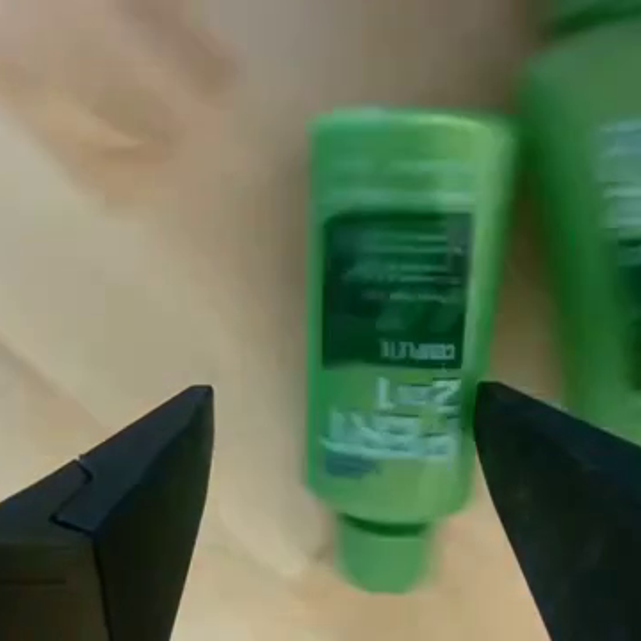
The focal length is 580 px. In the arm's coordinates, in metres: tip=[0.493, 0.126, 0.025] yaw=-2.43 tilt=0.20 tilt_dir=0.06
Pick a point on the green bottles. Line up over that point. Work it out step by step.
Green bottles: pixel (397, 339)
Spot straight below the gripper: (358, 417)
Error right in the picture ≈ 0.007 m
Error up in the picture ≈ 0.016 m
Picture right, in the arm's axes = (cos(yaw), sin(yaw)) = (cos(-2.43), sin(-2.43)) = (-0.757, -0.653)
Picture up, in the arm's axes = (-sin(yaw), cos(yaw)) = (0.653, -0.757)
Move = error right × picture right + error up × picture up = 0.007 × (-0.757, -0.653) + 0.016 × (0.653, -0.757) = (0.005, -0.017) m
Goal = tip + move = (0.493, 0.126) + (0.005, -0.017) = (0.498, 0.109) m
Distance to move = √(0.005² + (-0.017)²) = 0.018 m
Lined up already (within 0.02 m)? 0.018 < 0.02, so yes
